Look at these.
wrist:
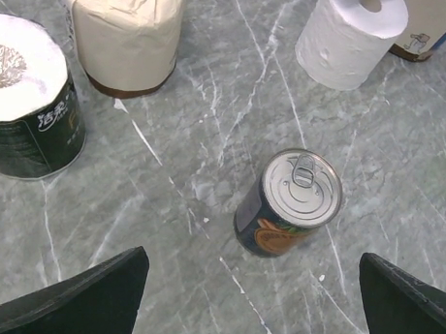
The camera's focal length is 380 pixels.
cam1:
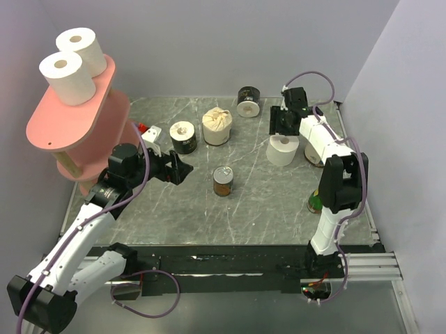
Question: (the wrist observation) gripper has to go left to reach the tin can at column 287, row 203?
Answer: No.

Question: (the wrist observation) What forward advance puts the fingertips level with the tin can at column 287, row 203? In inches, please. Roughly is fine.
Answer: 5

